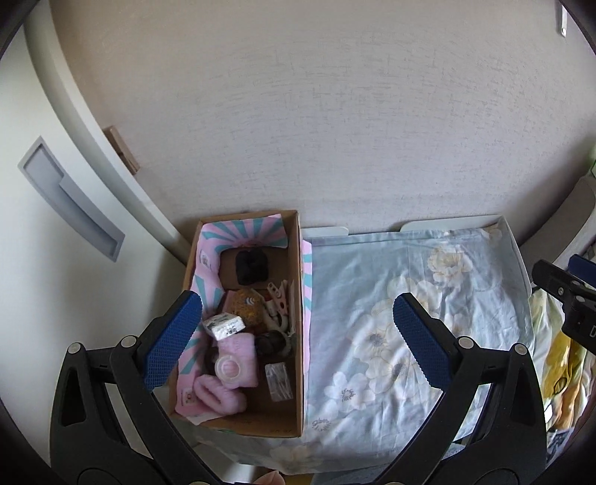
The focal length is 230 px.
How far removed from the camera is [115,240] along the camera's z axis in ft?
0.884

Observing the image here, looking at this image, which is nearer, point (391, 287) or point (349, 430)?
point (349, 430)

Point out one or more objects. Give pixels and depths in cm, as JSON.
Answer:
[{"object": "small white carton", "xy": [224, 325], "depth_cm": 30.7}]

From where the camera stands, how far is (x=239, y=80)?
0.202 meters

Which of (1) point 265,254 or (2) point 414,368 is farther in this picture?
(1) point 265,254

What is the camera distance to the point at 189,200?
35.1cm

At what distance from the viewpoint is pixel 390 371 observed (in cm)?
30.1

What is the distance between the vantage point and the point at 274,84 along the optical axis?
20.7cm

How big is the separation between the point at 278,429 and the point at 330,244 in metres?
0.331

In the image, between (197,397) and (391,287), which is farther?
(391,287)

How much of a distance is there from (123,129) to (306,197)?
300 mm

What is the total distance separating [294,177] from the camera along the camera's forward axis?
12.41 inches

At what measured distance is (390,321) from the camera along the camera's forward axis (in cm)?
35.2

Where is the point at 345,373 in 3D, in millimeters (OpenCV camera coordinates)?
(77, 209, 312)

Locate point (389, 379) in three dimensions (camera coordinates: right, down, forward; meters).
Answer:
(0.147, 0.220, 0.291)

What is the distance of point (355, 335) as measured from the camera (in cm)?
35.4

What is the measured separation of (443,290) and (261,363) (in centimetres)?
35.3

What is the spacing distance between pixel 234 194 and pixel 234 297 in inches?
6.76
